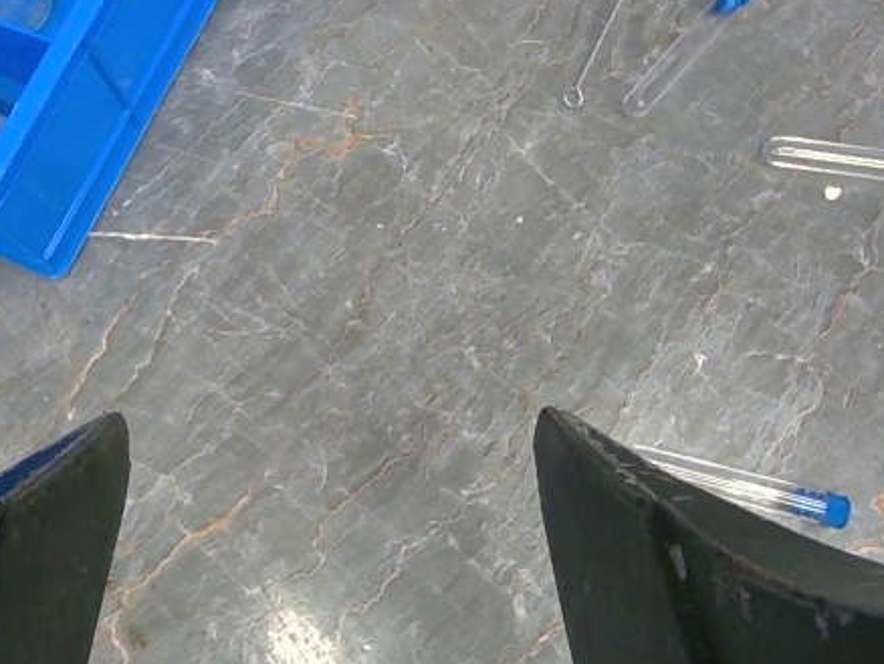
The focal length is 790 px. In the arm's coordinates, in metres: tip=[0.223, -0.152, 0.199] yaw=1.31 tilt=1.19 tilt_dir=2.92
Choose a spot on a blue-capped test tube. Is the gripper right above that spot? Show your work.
Blue-capped test tube: pixel (769, 497)
Spot straight below the gripper: (388, 512)
Error right in the image ≈ 0.153 m
Error up in the image ≈ 0.002 m
Image right, in the arm's axes = (cos(yaw), sin(yaw)) = (cos(1.31), sin(1.31)) = (0.258, 0.966)
Image up, in the arm's axes = (-sin(yaw), cos(yaw)) = (-0.966, 0.258)
Move = error right * image right + error up * image up = 0.153 * (0.258, 0.966) + 0.002 * (-0.966, 0.258) = (0.038, 0.148) m
Goal = tip + move = (0.223, -0.152) + (0.038, 0.148) = (0.261, -0.004) m
Length of the move = sqrt(0.038^2 + 0.148^2) = 0.153 m
Lined up (within 0.02 m)? 0.153 >= 0.02, so no
